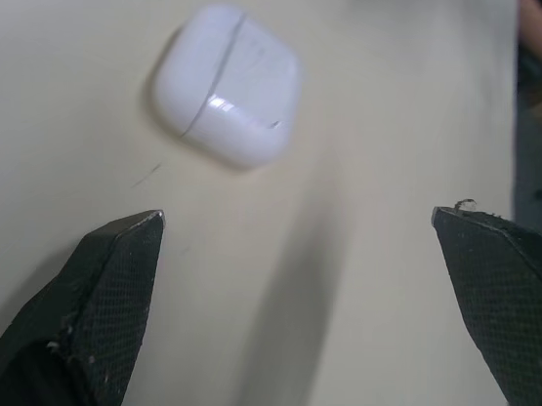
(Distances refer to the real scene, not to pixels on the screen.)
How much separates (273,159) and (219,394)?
71mm

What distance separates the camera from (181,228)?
104 mm

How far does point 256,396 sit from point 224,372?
12mm

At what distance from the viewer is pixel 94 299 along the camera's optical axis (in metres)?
0.06

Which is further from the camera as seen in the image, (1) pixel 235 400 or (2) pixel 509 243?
(1) pixel 235 400

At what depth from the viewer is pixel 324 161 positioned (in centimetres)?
14.3

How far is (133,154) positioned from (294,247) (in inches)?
2.23

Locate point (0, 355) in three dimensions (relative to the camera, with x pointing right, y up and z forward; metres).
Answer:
(-0.040, -0.022, 0.056)

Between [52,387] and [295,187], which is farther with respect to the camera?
[295,187]

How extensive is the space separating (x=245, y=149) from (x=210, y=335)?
0.171 feet

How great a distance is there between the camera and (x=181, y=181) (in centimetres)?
10.9

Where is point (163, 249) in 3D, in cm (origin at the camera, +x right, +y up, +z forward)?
(-2.8, -1.2, 10.0)

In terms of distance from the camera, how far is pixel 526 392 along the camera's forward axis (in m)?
0.07

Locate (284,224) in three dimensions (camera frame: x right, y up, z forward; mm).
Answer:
(4, -7, 124)

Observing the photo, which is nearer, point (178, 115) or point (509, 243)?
point (509, 243)

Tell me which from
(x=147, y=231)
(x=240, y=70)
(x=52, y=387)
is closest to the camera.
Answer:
(x=52, y=387)

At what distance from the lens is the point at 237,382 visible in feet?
0.33

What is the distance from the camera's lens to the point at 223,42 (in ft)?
0.37

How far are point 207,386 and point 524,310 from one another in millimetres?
71

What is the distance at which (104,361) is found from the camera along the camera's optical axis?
65mm

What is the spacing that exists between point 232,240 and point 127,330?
4.4 centimetres

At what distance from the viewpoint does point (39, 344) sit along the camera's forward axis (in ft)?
0.18

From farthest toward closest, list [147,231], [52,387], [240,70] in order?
1. [240,70]
2. [147,231]
3. [52,387]
